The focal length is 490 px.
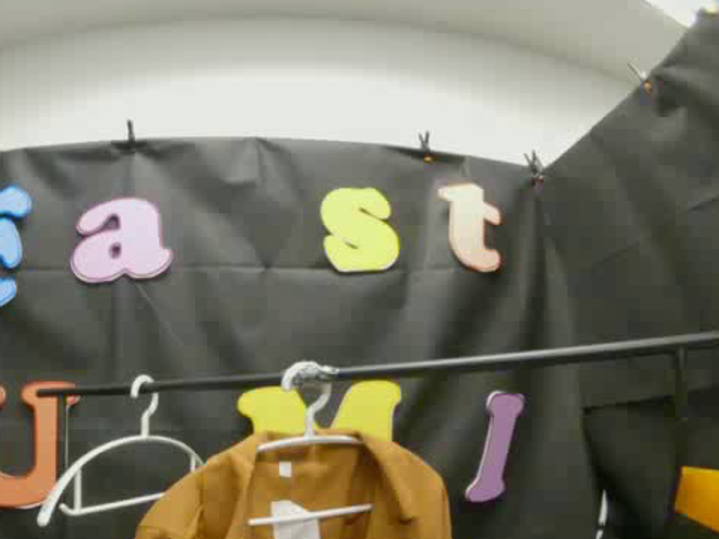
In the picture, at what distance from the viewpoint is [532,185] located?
1295mm

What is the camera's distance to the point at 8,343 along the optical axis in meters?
0.777

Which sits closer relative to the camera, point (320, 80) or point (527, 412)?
point (527, 412)

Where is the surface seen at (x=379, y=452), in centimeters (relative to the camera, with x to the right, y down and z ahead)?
(3.2, 21.9, 49.4)

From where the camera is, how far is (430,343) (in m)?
1.067

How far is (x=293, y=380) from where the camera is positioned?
1.664ft

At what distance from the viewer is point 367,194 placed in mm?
1171

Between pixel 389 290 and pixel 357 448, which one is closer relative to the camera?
pixel 357 448

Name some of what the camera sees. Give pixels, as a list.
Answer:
- black rail (400,368)
- white hanger (309,436)

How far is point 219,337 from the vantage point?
92.9 centimetres

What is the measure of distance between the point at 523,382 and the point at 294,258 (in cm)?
60.9

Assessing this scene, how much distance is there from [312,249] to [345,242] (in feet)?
0.266

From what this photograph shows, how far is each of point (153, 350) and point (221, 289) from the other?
20.1 centimetres

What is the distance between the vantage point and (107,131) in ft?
3.549

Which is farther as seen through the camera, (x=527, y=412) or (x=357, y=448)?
(x=527, y=412)

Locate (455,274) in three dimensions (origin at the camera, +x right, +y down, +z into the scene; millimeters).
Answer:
(234, 3, 1150)

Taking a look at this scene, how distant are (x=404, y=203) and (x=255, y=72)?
41.91 inches

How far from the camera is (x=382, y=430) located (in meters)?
0.925
